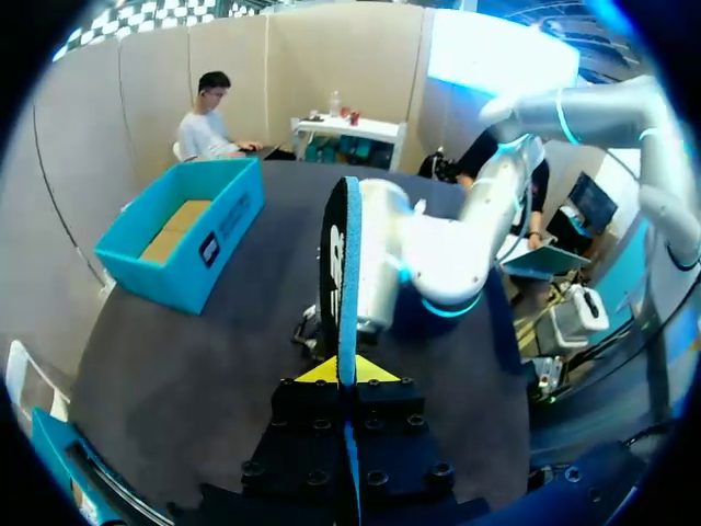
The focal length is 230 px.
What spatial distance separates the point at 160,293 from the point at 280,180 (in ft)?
1.710

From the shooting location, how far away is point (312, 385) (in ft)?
0.284

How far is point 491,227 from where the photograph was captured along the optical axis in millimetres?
305

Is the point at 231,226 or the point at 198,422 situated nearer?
the point at 198,422

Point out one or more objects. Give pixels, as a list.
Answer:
- insole (341, 274)

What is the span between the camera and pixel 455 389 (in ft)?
1.051

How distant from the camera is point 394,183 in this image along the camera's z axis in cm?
74.4

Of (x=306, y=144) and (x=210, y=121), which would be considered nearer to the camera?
(x=210, y=121)

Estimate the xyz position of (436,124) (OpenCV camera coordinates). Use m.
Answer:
(0.746, -1.224, 1.595)

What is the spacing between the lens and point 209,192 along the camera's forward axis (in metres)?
0.581

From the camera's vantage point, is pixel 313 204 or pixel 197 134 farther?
pixel 197 134

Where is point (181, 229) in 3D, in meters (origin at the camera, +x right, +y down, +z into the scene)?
(-0.460, -0.106, 0.509)

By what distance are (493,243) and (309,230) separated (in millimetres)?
399

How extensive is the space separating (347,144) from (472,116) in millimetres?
1071

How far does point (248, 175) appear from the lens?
47.2 cm

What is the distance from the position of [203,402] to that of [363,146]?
5.492 ft

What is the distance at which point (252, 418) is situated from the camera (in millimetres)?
268

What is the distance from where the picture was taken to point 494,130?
1.159ft
